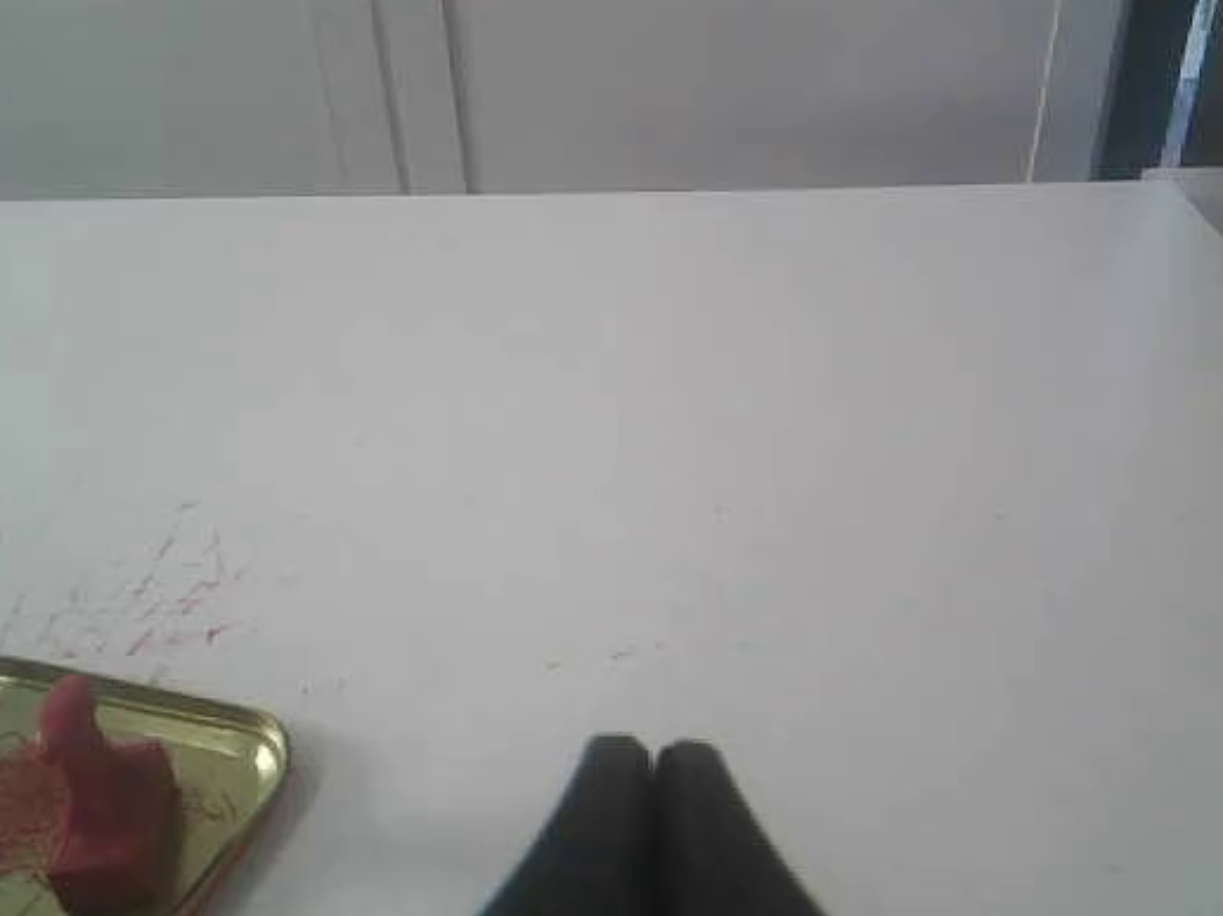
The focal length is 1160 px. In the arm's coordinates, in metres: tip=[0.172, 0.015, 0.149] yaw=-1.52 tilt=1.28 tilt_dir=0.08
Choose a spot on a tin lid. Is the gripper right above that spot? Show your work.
Tin lid: at (214, 739)
Going straight down, the gripper lands: below the image
Error right in the image ~ -0.142 m
Error up in the image ~ 0.161 m
Image right, in the arm's axes = (cos(yaw), sin(yaw)) = (cos(-1.52), sin(-1.52)) = (0.051, -0.999)
Image up, in the arm's axes = (-sin(yaw), cos(yaw)) = (0.999, 0.051)
Move = error right * image right + error up * image up = -0.142 * (0.051, -0.999) + 0.161 * (0.999, 0.051) = (0.154, 0.150) m
Target = tip + move = (0.172, 0.015) + (0.154, 0.150) = (0.326, 0.165) m
Length of the move = sqrt(0.154**2 + 0.150**2) = 0.215 m
Lined up (within 0.02 m)? 0.215 >= 0.02, so no
